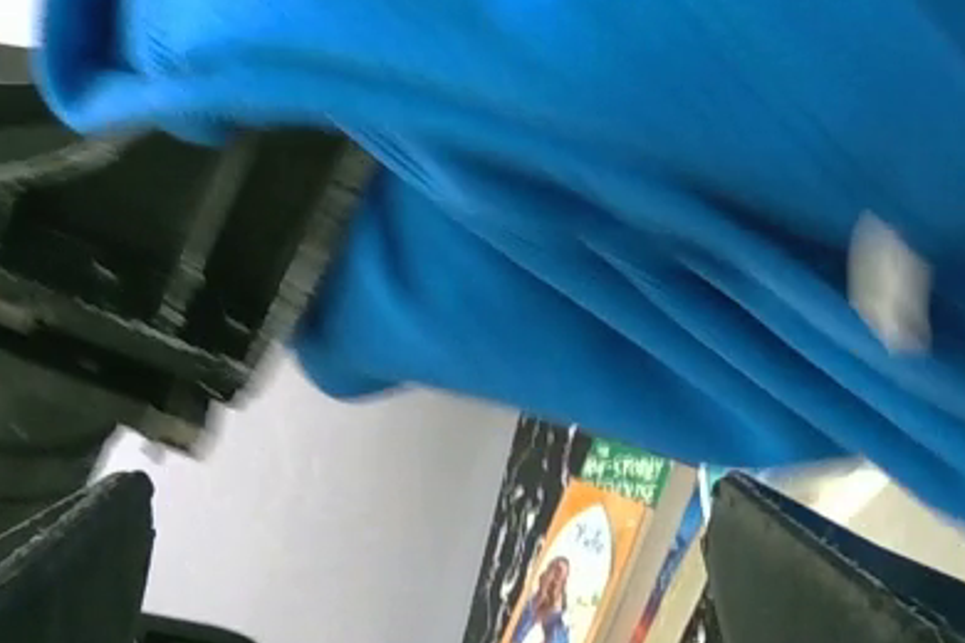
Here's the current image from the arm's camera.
Moving straight along its axis, the tool tip reaches the level of the blue fabric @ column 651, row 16 after 1.2 inches.
For alignment with the blue fabric, the direction of travel is right.
